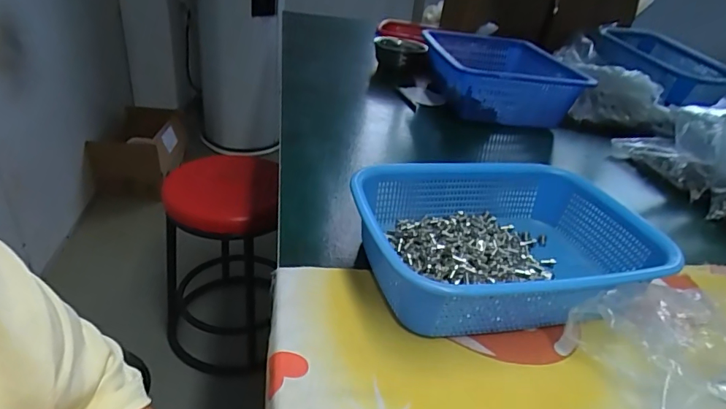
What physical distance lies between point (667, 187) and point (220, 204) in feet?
2.81

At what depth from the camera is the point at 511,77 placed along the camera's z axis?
765 mm

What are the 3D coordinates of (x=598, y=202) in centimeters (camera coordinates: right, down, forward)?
(26.5, -0.2, 51.7)

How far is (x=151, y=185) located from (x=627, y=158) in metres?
1.83

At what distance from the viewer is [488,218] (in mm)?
546

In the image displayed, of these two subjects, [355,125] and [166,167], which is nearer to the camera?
[355,125]

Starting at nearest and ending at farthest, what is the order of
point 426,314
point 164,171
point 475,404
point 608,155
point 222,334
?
point 475,404 < point 426,314 < point 608,155 < point 222,334 < point 164,171

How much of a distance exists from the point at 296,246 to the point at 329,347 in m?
0.15

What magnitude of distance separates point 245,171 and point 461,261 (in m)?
0.75

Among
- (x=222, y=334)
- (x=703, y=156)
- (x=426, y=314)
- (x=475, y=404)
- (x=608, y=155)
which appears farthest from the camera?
(x=222, y=334)

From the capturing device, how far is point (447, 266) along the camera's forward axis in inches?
17.25

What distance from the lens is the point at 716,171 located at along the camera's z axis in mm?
676

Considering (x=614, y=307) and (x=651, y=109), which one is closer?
(x=614, y=307)

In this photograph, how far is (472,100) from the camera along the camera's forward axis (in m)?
0.83

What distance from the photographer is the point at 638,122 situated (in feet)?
2.87

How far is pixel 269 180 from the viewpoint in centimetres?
104.0

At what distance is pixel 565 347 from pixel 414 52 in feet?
2.61

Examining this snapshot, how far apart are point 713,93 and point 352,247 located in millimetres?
984

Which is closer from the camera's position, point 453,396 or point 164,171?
point 453,396

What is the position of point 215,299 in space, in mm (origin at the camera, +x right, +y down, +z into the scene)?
(-501, 323, 1558)

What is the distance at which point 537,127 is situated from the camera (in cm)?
85.6

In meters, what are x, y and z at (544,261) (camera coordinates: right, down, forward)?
(0.192, 0.061, 0.488)

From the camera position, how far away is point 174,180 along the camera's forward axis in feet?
3.60
